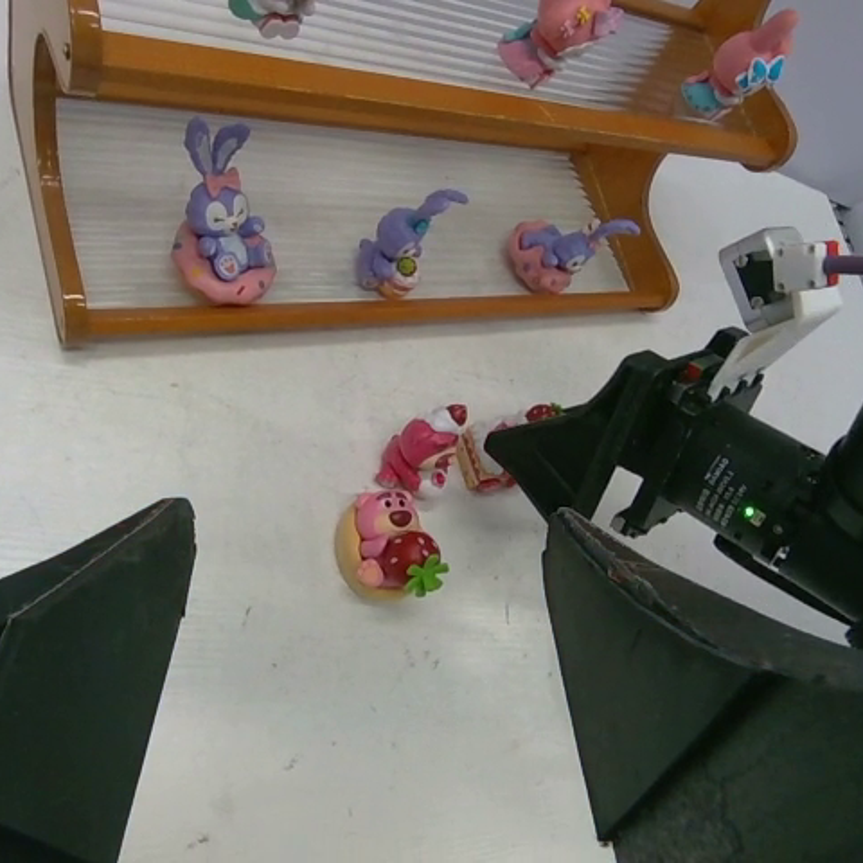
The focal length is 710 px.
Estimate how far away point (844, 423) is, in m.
0.708
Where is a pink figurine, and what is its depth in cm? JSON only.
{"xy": [750, 58], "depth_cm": 44.3}
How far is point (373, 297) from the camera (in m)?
0.487
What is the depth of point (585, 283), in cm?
60.5
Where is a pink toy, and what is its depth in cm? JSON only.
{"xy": [419, 450], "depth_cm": 40.4}
